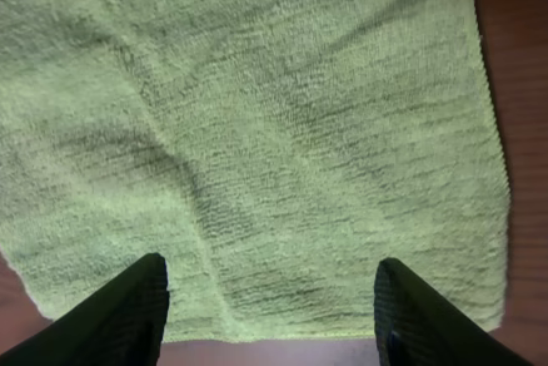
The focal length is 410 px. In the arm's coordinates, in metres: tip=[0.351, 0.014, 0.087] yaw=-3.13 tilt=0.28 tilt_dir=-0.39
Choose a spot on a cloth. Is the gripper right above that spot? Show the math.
Cloth: pixel (197, 79)
Spot straight below the gripper: (326, 149)
Offset right in the picture ~ -0.063 m
Offset up in the picture ~ 0.029 m
Picture right, in the arm's axes = (cos(yaw), sin(yaw)) = (cos(-3.13), sin(-3.13)) = (-1.000, -0.012)
Picture up, in the arm's axes = (-sin(yaw), cos(yaw)) = (0.012, -1.000)
Move = offset right * picture right + offset up * picture up = -0.063 * (-1.000, -0.012) + 0.029 * (0.012, -1.000) = (0.063, -0.028) m
Target = tip + move = (0.351, 0.014) + (0.063, -0.028) = (0.414, -0.014) m
Length of the move = sqrt(0.063**2 + (-0.028)**2) = 0.069 m
Lined up (within 0.02 m)? 0.069 >= 0.02, so no
